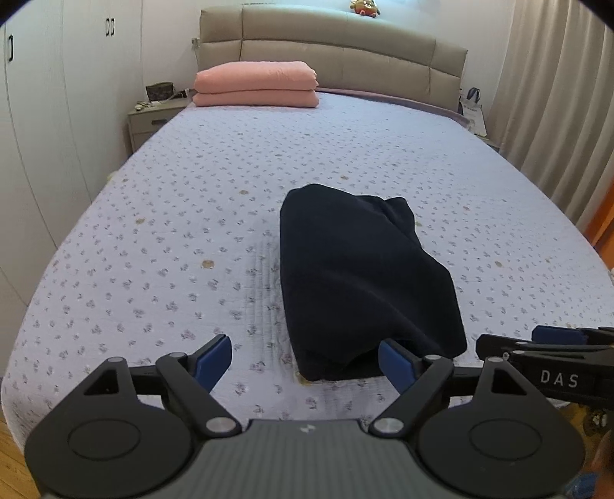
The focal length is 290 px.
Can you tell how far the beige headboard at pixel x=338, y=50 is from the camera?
The depth is 1.480 meters.
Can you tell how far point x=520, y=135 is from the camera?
The depth is 1.560 meters.
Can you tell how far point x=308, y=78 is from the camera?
The depth is 1.170 meters.
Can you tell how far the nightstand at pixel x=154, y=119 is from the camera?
The depth is 1.481 meters.
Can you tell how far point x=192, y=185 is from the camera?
The depth is 0.617 meters.
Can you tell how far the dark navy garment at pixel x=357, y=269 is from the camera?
The depth is 0.362 meters.
